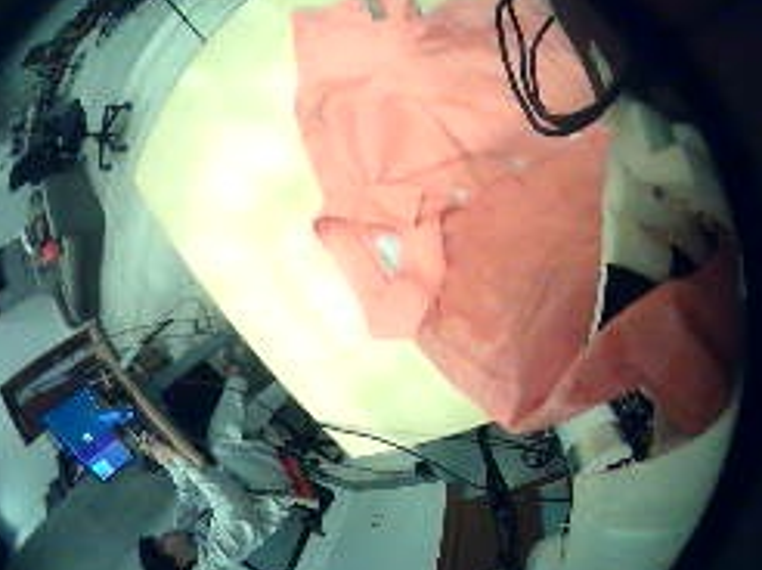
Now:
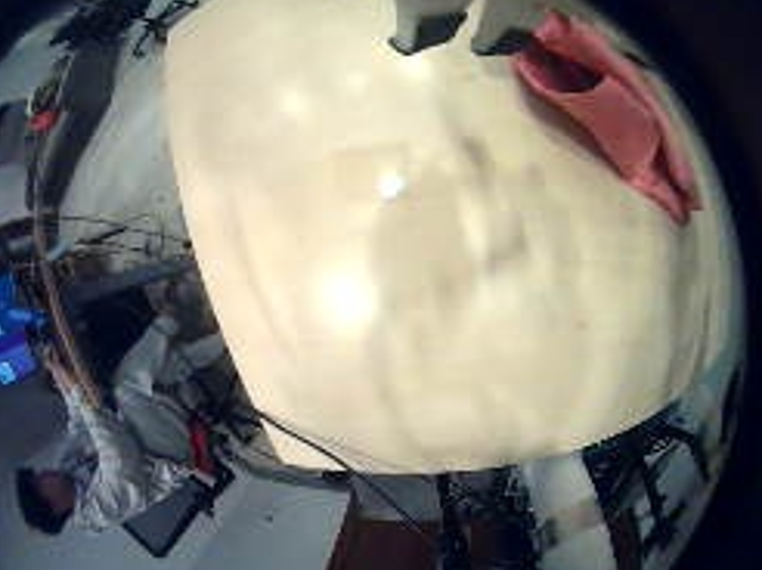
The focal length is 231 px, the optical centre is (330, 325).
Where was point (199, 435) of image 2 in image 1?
[293, 466]
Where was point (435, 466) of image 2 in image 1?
[460, 427]
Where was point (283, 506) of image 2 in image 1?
[386, 509]
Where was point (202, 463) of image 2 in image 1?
[302, 489]
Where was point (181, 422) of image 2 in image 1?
[274, 459]
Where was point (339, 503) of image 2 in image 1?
[437, 493]
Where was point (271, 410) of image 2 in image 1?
[330, 420]
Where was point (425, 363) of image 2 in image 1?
[409, 357]
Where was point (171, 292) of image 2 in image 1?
[231, 356]
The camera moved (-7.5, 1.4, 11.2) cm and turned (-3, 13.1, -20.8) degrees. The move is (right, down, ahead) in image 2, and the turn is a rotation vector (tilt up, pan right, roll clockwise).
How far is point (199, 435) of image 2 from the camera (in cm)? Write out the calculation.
Match in image 1: (293, 466)
Lens distortion: too large to triangulate
Estimated depth ≈ 88.6 cm
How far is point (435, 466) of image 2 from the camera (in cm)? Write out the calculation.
Match in image 1: (460, 427)
Lens distortion: too large to triangulate
Estimated depth ≈ 26.0 cm
